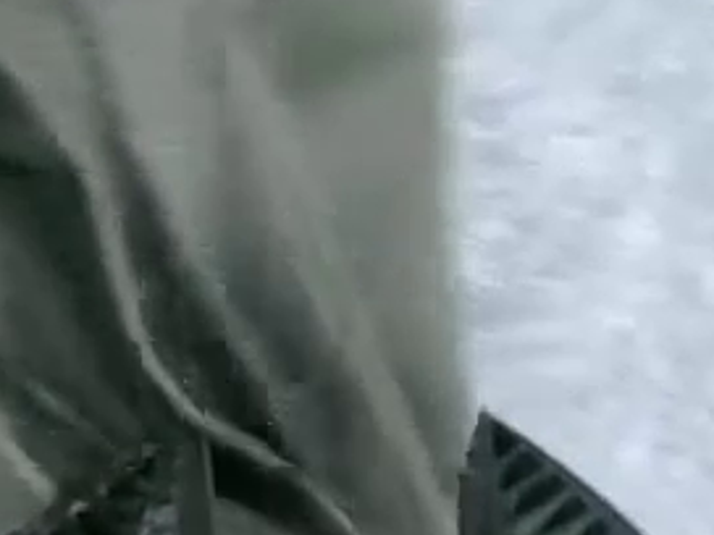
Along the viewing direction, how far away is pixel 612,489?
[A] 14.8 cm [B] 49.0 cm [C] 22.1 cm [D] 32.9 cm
C
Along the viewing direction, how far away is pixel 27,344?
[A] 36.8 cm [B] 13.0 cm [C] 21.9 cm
B
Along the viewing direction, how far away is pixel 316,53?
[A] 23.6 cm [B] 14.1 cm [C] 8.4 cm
B
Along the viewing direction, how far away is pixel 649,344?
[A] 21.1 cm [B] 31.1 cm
A
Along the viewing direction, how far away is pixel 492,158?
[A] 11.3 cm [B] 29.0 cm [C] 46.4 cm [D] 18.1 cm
D
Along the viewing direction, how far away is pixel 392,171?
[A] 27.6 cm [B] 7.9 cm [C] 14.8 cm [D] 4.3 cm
C
